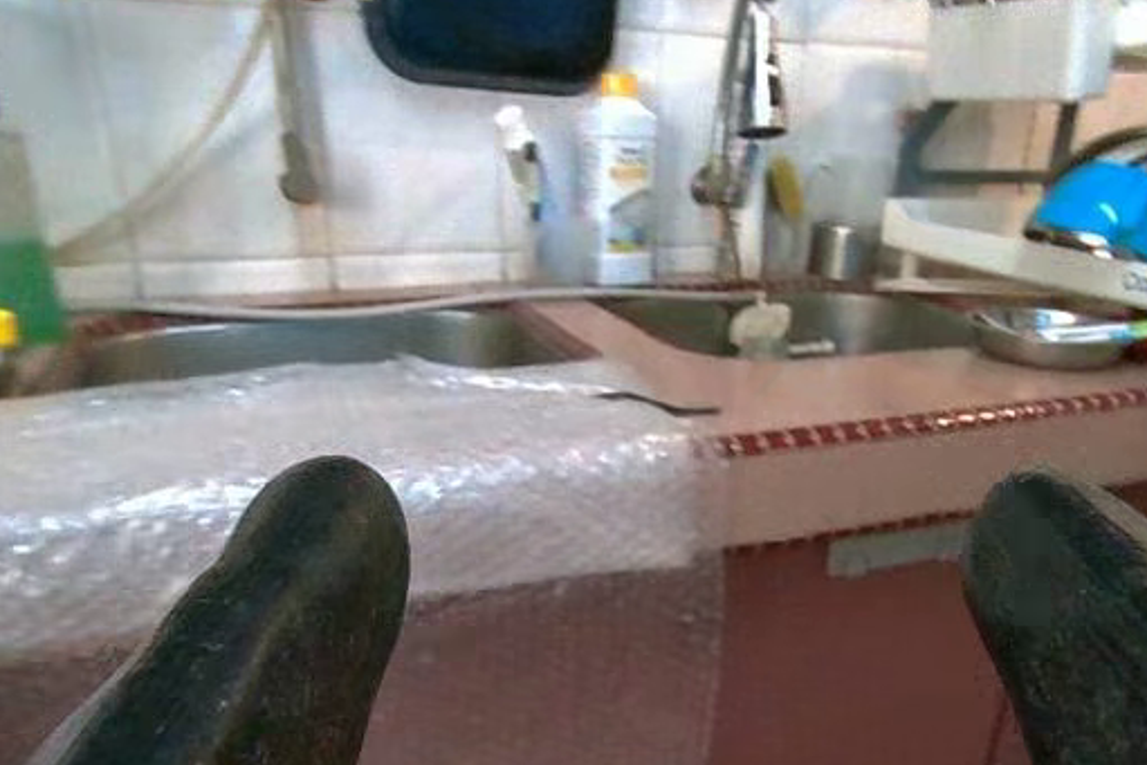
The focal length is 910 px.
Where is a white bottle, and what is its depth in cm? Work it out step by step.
Position in the image: (616, 124)
Edge pixels: (618, 72), (618, 283)
Span in pixels = 283 − 72 = 211 px
Real span ≈ 22.3 cm
Depth = focal length × real span / span in pixels = 910 × 22.3 / 211 = 96.2 cm
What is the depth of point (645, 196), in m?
1.01
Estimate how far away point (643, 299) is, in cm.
100.9
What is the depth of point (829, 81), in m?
1.12
